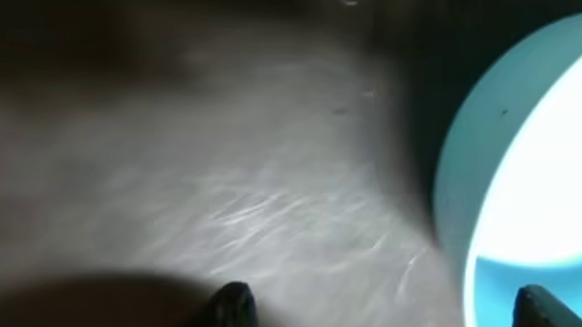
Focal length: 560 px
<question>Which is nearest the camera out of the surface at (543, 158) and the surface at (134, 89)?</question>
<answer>The surface at (134, 89)</answer>
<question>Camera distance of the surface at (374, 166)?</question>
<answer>15.2 centimeters</answer>
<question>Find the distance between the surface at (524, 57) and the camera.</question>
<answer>13.0 centimeters</answer>
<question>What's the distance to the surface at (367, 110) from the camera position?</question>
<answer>14.6 centimeters</answer>
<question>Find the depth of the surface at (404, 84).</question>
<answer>14.5 centimeters</answer>
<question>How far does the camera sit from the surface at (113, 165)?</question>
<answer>14.1 centimeters</answer>
